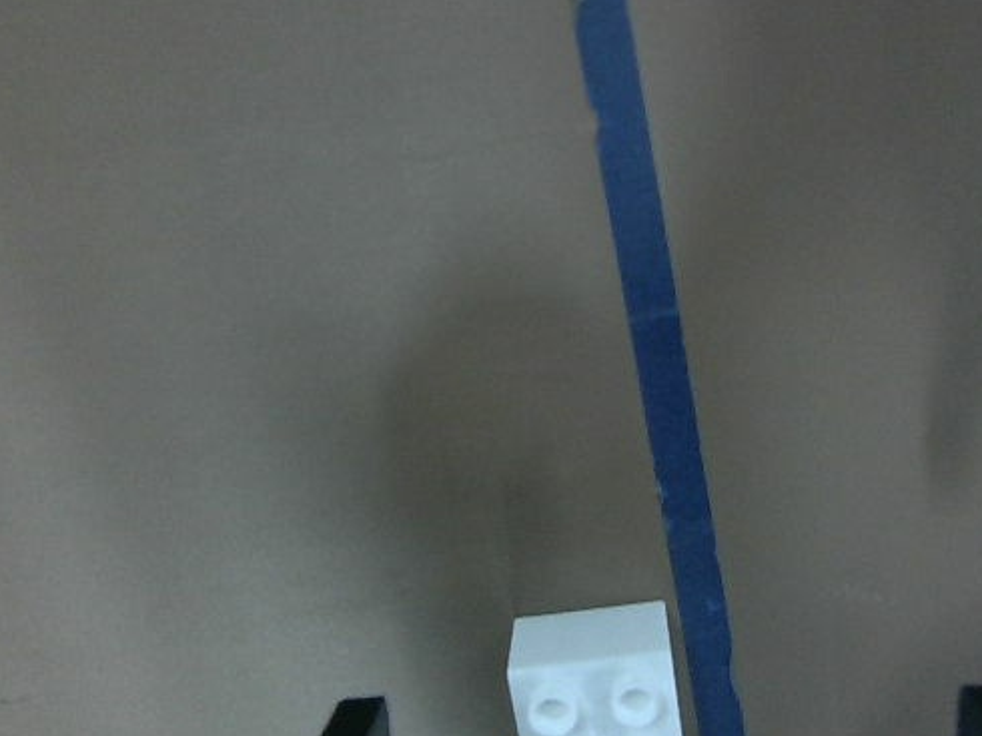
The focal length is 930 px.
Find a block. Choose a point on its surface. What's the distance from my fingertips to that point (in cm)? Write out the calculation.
Where the fingertips would meet: at (666, 712), depth ≈ 16.0 cm
Block: at (592, 674), depth ≈ 18.2 cm
Ahead = object depth − fingertip depth = 18.2 − 16.0 = 2.2 cm
Right of the fingertips ≈ -1.3 cm
Down from the fingertips ≈ 0.0 cm
Total distance = √(ahead² + right² + down²) = √(2.2² + (-1.3)² + 0.0²) = 2.6 cm
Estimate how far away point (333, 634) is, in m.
0.198
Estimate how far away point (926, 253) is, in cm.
17.6
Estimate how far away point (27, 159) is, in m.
0.170
